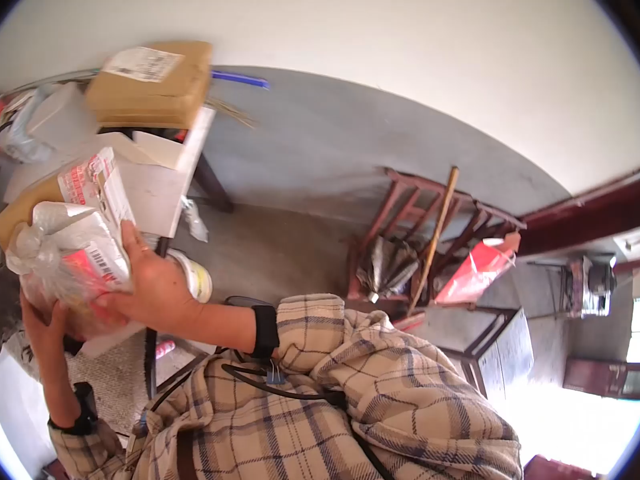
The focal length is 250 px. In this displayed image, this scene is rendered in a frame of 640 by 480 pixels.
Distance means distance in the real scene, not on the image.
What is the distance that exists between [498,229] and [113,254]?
1.227 m

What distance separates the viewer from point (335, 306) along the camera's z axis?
0.920 feet

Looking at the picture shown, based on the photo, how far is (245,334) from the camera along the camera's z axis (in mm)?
238

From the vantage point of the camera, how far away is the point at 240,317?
248 mm

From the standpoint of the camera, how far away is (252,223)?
4.309 feet

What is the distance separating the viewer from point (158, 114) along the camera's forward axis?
30.9 centimetres

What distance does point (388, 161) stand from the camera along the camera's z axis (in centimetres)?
71.2

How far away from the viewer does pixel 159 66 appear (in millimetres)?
272

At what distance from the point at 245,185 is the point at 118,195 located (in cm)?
88.4

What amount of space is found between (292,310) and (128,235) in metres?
0.213

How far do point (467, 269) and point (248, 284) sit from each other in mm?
1056

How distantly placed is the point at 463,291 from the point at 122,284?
1187 mm

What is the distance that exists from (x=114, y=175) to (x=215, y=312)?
0.220 m

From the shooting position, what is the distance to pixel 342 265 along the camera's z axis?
1.309 meters

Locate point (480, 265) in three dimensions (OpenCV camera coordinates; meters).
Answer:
(0.655, 0.099, 0.847)

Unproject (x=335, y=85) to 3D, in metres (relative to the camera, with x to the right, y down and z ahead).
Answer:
(0.037, -0.327, 0.448)

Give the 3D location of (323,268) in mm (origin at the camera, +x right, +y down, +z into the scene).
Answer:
(17, 150, 1289)

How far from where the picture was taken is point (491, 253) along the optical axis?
79.4cm
